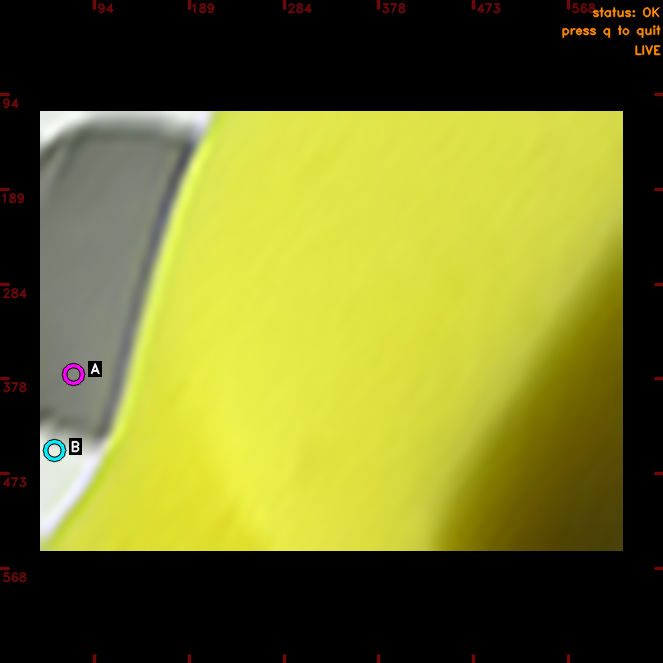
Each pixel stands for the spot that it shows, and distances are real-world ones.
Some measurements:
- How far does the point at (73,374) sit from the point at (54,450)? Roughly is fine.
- about 134 mm
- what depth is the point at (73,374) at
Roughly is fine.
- about 656 mm
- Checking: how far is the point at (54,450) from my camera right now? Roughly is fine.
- about 532 mm
